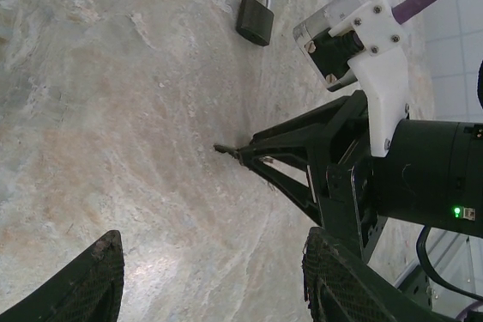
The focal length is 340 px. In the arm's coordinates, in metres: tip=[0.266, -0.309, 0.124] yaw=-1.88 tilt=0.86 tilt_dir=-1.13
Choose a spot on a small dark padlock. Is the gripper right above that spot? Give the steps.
Small dark padlock: pixel (254, 15)
Where the gripper would land: (77, 203)
Gap right in the picture ≈ 0.129 m
Gap up in the picture ≈ 0.135 m
Picture right, in the arm's axes = (cos(yaw), sin(yaw)) = (cos(-1.88), sin(-1.88)) = (-0.304, -0.953)
Picture up, in the arm's axes = (-sin(yaw), cos(yaw)) = (0.953, -0.304)
Move = gap right × picture right + gap up × picture up = 0.129 × (-0.304, -0.953) + 0.135 × (0.953, -0.304) = (0.089, -0.164) m
Target = tip + move = (0.266, -0.309) + (0.089, -0.164) = (0.355, -0.473) m
Distance to move = √(0.089² + (-0.164)²) = 0.187 m
Lined up (within 0.02 m)? 0.187 ≥ 0.02, so no
